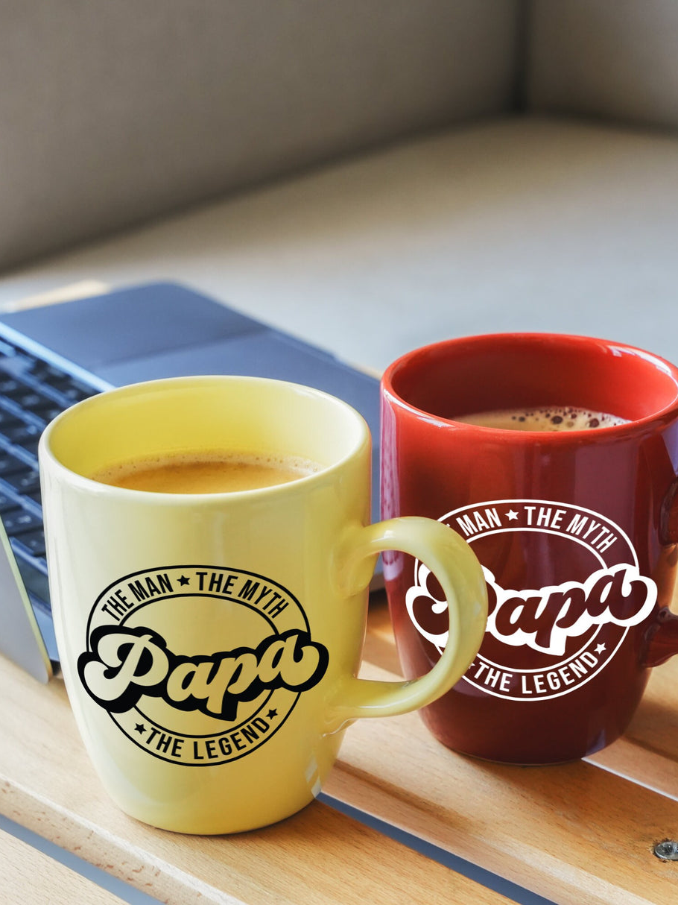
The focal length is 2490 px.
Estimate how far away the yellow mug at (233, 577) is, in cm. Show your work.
Opposite edges: (233, 375), (233, 832)
Physical span ≈ 12.2 cm
Span in pixels = 832 - 375 = 457 px
Depth = focal length × physical span / span in pixels = 2490 × 12.2 / 457 = 66.5 cm
